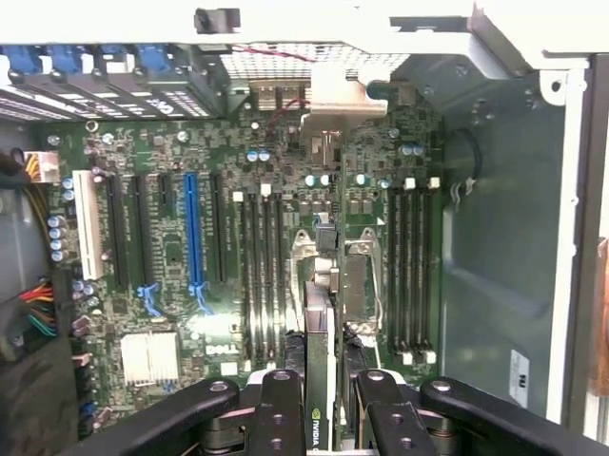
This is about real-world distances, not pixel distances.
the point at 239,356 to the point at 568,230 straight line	26 cm
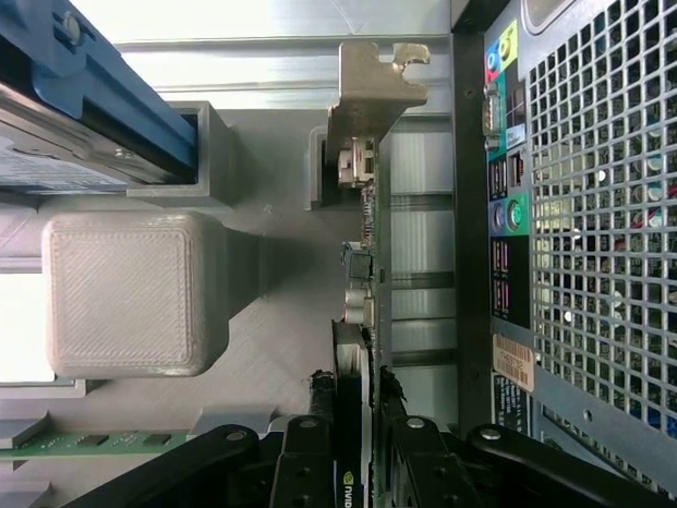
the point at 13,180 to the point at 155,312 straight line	14 cm
